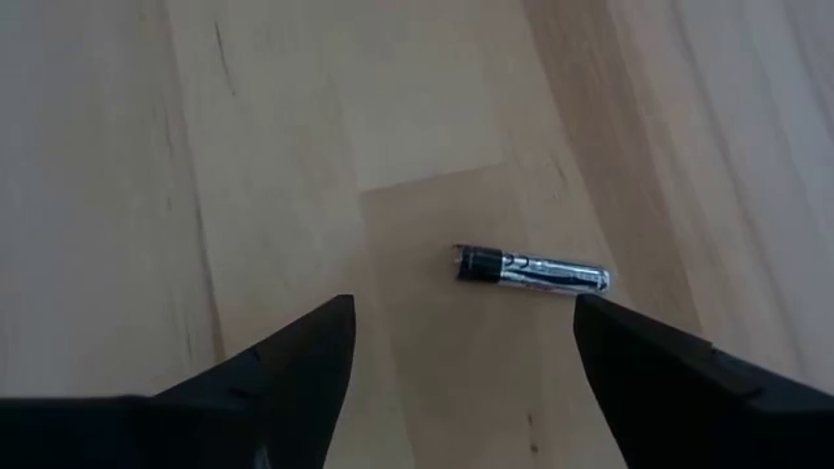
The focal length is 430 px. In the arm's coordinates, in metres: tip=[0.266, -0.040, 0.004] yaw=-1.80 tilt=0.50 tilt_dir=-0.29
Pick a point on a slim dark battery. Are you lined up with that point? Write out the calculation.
Slim dark battery: pixel (533, 272)
Spot straight below the gripper: (455, 307)
Gap right in the image ≈ 0.022 m
Gap up in the image ≈ 0.010 m
Image right, in the arm's axes = (cos(yaw), sin(yaw)) = (cos(-1.80), sin(-1.80)) = (-0.227, -0.974)
Image up, in the arm's axes = (-sin(yaw), cos(yaw)) = (0.974, -0.227)
Move = gap right · image right + gap up · image up = 0.022 · (-0.227, -0.974) + 0.010 · (0.974, -0.227) = (0.005, -0.024) m
Target = tip + move = (0.266, -0.040) + (0.005, -0.024) = (0.271, -0.064) m
Distance to move = √(0.005² + (-0.024)²) = 0.025 m
Lined up (within 0.02 m)? 0.025 ≥ 0.02, so no
